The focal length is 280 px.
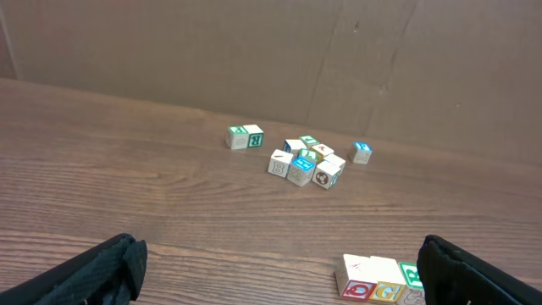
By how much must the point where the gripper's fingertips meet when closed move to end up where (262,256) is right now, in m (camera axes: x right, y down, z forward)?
(-0.010, 0.079, 0.206)

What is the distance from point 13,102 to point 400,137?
795 mm

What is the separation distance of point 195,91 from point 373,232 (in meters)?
0.456

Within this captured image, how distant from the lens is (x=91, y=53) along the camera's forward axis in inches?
22.21

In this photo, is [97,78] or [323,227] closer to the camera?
[323,227]

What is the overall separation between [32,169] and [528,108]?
3.173 feet

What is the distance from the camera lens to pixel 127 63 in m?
0.576

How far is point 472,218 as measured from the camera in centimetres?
44.8

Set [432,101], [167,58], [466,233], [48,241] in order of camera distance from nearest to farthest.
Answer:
[48,241], [466,233], [167,58], [432,101]

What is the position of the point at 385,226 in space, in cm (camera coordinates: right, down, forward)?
(16.0, 10.3, 38.6)

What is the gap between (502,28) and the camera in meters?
0.553

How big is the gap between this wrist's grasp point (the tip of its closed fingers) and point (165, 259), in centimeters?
22.0

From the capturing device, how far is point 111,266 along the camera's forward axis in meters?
0.080

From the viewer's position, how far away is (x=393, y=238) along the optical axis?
1.207 feet

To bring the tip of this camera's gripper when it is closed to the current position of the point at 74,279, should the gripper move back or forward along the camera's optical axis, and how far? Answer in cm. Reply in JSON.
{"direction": "back", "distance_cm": 2.9}

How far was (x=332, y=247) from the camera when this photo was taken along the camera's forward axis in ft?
1.092

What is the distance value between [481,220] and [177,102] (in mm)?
624

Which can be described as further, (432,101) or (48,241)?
(432,101)

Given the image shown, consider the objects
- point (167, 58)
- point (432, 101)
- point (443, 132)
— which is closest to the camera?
point (167, 58)

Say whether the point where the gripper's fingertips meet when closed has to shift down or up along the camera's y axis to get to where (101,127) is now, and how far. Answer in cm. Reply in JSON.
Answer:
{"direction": "up", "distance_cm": 7.7}

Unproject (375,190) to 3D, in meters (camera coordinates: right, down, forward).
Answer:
(0.175, 0.063, 0.464)

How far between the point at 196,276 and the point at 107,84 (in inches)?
20.28

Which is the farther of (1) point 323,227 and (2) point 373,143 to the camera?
(2) point 373,143

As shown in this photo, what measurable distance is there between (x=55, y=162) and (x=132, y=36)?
307 millimetres

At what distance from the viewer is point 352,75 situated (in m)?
0.593

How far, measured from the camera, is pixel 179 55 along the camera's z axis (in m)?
0.568

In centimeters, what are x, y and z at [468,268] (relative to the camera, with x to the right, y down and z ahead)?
(5.1, 3.0, 7.1)
